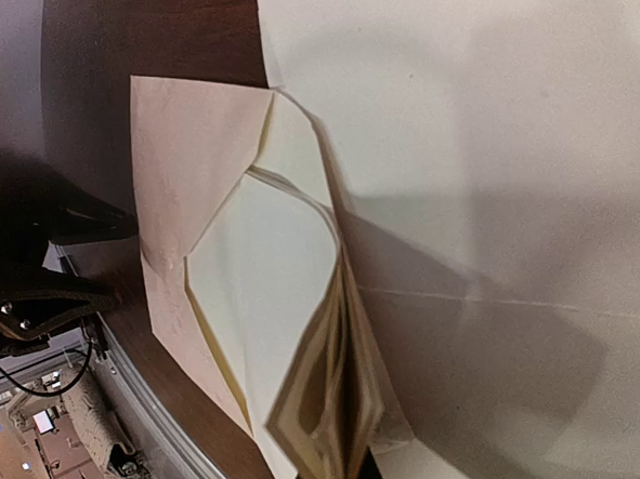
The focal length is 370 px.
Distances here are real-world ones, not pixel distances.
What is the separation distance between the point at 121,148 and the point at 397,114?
0.172 metres

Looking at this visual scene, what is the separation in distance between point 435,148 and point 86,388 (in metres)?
0.831

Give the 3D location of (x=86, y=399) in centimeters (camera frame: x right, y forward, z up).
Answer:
(-48.6, 60.5, -33.0)

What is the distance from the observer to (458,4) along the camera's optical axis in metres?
0.056

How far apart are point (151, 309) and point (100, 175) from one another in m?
0.104

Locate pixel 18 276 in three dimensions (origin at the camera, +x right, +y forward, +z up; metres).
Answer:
(-0.140, 0.131, -0.017)

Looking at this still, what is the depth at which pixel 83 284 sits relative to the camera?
0.151 m

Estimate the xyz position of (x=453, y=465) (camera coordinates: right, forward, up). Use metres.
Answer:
(0.037, 0.084, -0.063)

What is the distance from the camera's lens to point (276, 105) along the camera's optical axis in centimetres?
9.3

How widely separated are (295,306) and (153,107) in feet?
0.359

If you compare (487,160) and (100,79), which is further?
(100,79)

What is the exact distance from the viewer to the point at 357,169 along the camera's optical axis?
0.268ft

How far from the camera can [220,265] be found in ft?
0.429

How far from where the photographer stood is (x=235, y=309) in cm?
13.1

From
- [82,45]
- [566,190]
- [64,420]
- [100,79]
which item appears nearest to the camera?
[566,190]

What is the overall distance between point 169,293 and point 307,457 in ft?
0.437

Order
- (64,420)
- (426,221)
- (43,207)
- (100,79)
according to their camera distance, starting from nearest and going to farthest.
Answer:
(426,221), (43,207), (100,79), (64,420)

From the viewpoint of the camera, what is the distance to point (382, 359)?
91 millimetres

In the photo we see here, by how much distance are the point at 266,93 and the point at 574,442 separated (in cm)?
11.7

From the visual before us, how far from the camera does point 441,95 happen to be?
0.064m

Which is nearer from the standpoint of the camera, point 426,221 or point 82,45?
point 426,221

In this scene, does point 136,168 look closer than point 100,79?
Yes

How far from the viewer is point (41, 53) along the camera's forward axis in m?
0.381
